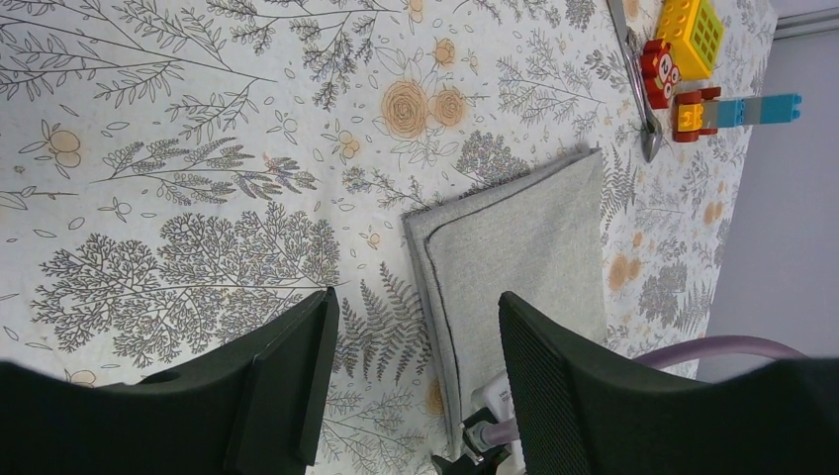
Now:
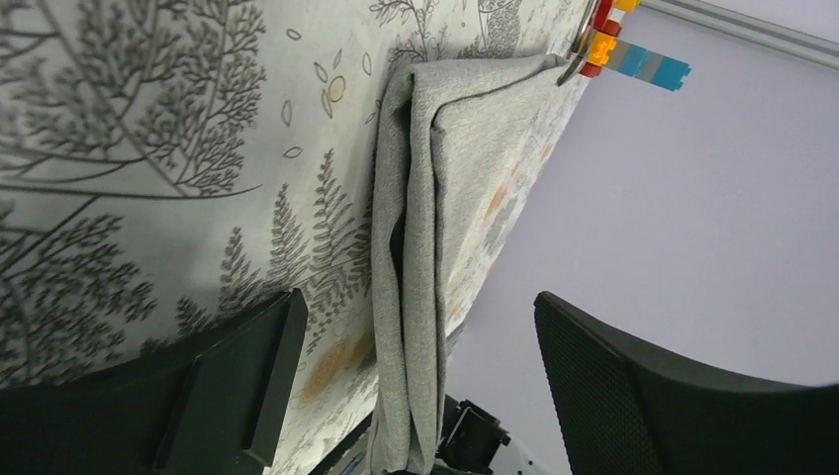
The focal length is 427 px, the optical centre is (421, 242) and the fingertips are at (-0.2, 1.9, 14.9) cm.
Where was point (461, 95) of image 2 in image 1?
[454, 218]
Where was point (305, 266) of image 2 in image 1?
[391, 317]
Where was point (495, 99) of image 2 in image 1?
[499, 207]
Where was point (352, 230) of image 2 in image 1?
[418, 299]
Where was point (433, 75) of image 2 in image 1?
[420, 218]
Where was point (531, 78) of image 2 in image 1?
[546, 180]
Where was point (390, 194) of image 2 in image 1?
[418, 277]
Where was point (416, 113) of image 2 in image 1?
[414, 237]
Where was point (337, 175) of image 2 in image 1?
[393, 272]
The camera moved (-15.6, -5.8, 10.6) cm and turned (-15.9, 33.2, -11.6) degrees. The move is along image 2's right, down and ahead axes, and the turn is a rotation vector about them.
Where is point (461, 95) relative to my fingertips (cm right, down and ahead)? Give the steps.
In image 1: (454, 218)
Lens distortion: small
Without the rotation = (454, 218) rotated by (15.9, -33.2, 11.6) degrees = (200, 59)
Disparity in x = 200 - 461 = -261 px
Pixels from centre = 200 - 421 = -221 px
Depth = (focal length * move right - pixels from centre * move ahead) / disparity = (427 * (-15.6) - (-221) * 10.6) / (-261) = (-6661.2 - (-2342.6)) / (-261) = -4318.6 / (-261) = 16.5 cm
Right of the camera = (x - centre x) * depth / focal length = (461 - 421) * 16.5 / 427 = 1.5 cm
Down from the camera = (y - centre y) * depth / focal length = (95 - 242) * 16.5 / 427 = -5.7 cm
From the fingertips = (right, down, depth) - fingertips = (1.5, -5.7, 16.5) - (-0.2, 1.9, 14.9) = (1.7, -7.6, 1.6) cm
Between the fingers? no
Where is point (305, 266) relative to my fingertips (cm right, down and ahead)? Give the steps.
In image 1: (391, 317)
Lens distortion: small
Without the rotation = (391, 317) rotated by (15.9, -33.2, 11.6) degrees = (92, 159)
Disparity in x = 92 - 305 = -213 px
Pixels from centre = 92 - 421 = -329 px
Depth = (focal length * move right - pixels from centre * move ahead) / disparity = (427 * (-15.6) - (-329) * 10.6) / (-213) = (-6661.2 - (-3487.4)) / (-213) = -3173.8 / (-213) = 14.9 cm
Right of the camera = (x - centre x) * depth / focal length = (305 - 421) * 14.9 / 427 = -4.0 cm
Down from the camera = (y - centre y) * depth / focal length = (266 - 242) * 14.9 / 427 = 0.8 cm
From the fingertips = (right, down, depth) - fingertips = (-4.0, 0.8, 14.9) - (-0.2, 1.9, 14.9) = (-3.8, -1.1, 0.0) cm
Between the fingers? maybe
